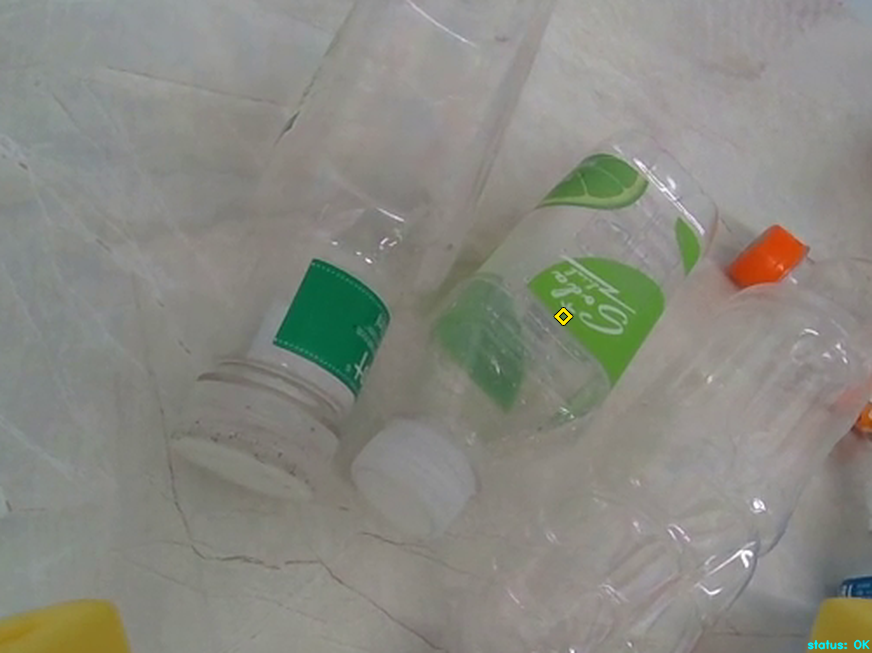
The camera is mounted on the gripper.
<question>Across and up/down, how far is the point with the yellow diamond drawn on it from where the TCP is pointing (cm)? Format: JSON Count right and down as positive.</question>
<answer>{"right_cm": 2.9, "down_cm": -0.1}</answer>
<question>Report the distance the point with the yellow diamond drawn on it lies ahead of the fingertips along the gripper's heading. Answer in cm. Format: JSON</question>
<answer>{"result_cm": 11.9}</answer>
